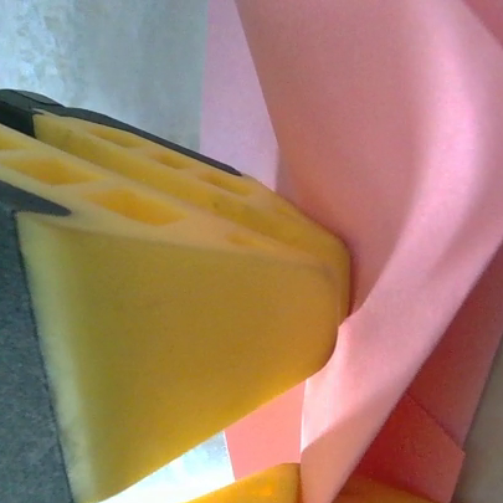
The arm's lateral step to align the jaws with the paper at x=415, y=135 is 0.014 m to the right.
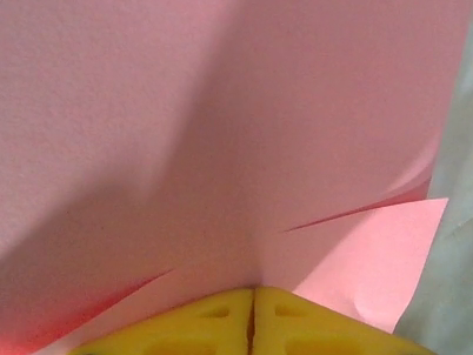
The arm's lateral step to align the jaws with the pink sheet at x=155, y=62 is 0.013 m to the left.
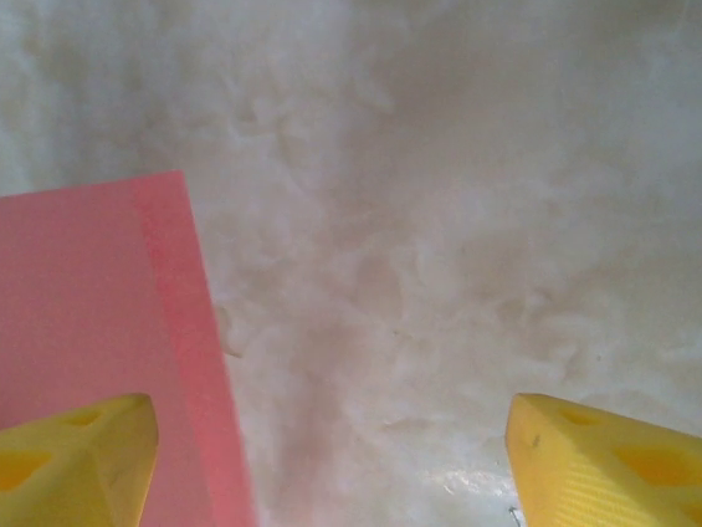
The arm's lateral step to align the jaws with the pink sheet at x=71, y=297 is 0.083 m to the left.
